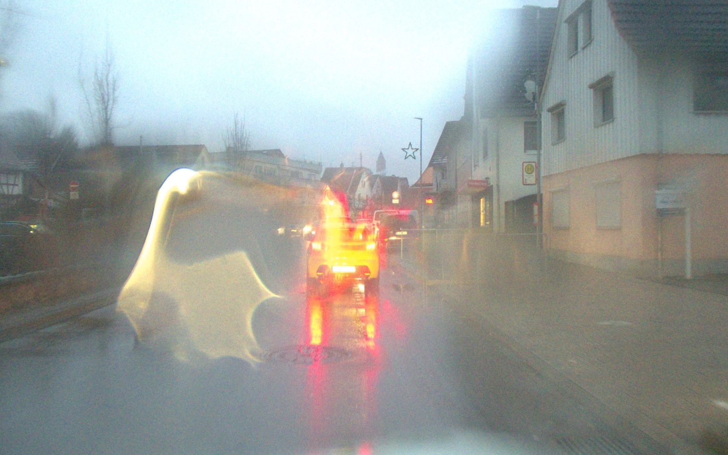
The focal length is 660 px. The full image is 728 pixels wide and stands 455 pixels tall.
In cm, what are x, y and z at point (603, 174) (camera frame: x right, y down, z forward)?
(664, -141, 1836)

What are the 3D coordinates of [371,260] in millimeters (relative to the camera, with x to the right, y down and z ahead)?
(174, 707, 14811)

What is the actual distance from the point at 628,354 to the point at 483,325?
2.59 meters

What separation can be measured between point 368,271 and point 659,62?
336 inches

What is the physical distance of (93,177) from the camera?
37.4 metres

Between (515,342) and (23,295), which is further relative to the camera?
(23,295)

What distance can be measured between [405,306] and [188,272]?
32.3 feet

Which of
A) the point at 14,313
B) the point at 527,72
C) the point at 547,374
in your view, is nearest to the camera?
the point at 547,374

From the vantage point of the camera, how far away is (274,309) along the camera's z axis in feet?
37.6

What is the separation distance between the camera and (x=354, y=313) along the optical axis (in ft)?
48.3

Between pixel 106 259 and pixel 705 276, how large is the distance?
14.2 m

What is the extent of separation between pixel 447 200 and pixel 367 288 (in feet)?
146

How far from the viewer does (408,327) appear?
32.2ft

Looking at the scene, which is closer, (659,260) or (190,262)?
(659,260)

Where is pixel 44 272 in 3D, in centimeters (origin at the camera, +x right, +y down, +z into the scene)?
(-570, 77, 1184)

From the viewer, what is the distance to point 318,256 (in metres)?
14.8

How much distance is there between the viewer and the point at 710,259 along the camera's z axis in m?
16.0

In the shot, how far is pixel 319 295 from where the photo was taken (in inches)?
578

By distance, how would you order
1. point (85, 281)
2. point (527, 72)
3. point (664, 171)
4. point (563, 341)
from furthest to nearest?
point (527, 72)
point (664, 171)
point (85, 281)
point (563, 341)

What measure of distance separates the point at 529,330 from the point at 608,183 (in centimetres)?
1000

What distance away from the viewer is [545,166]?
23427 mm

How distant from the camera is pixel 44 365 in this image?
23.3 feet

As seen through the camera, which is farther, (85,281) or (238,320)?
(85,281)
